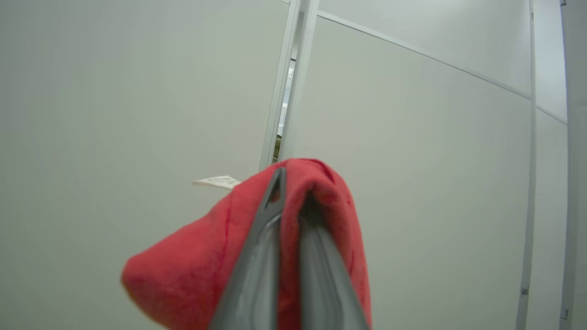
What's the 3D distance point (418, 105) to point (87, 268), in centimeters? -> I get 94.9 cm.
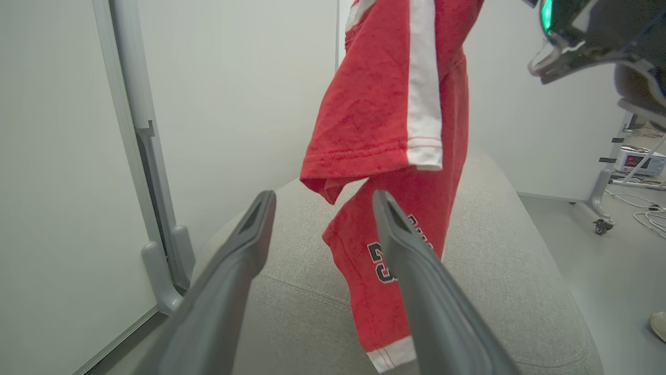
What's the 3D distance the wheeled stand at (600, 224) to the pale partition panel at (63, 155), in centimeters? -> I get 183.0 cm.
